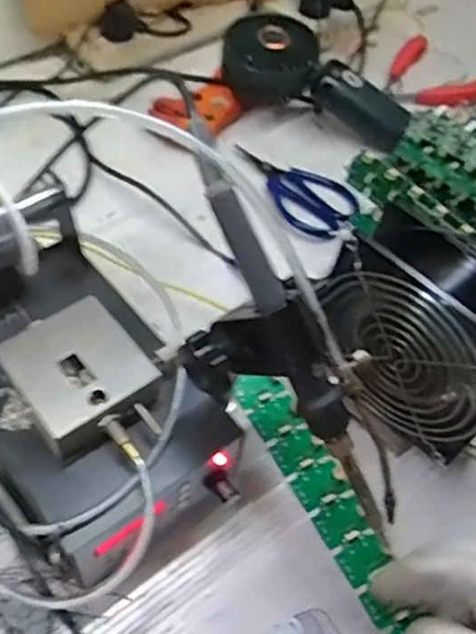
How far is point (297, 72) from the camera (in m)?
0.56
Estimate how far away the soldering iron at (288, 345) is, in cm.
27.8
